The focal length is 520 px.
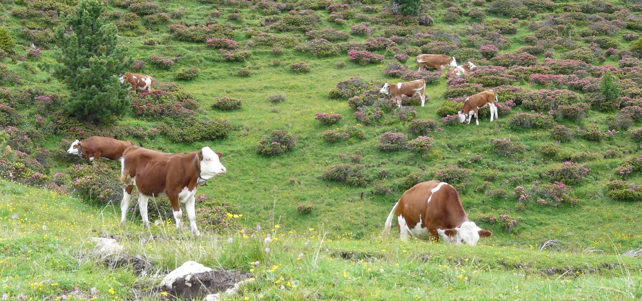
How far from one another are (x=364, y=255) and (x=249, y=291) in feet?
12.5

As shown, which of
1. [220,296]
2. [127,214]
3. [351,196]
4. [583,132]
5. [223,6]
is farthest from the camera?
[223,6]

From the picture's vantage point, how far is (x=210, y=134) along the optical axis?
26875mm

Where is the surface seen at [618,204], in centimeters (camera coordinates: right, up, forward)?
(1175, -213, 2062)

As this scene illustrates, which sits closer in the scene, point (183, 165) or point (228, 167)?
point (183, 165)

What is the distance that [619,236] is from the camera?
18.5 metres

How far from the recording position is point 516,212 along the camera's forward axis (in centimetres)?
2062

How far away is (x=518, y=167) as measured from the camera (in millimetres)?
23547

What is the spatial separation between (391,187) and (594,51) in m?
26.3

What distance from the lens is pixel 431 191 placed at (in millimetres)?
14039

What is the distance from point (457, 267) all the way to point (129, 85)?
71.7 feet

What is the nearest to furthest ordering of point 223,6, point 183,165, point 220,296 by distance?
point 220,296
point 183,165
point 223,6

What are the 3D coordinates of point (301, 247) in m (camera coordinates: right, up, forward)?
(-0.29, -1.42, 7.65)

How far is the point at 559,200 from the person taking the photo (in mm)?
20828

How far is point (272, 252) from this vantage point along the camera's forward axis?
24.0ft

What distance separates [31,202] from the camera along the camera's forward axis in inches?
612

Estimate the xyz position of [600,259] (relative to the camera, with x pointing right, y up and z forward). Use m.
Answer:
(6.86, -2.67, 12.85)

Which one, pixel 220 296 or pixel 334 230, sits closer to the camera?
pixel 220 296

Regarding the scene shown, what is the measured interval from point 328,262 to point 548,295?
10.1 feet

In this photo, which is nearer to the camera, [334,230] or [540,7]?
[334,230]

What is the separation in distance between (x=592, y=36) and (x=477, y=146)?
81.4ft

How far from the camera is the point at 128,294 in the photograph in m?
6.98

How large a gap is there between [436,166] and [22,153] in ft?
58.0
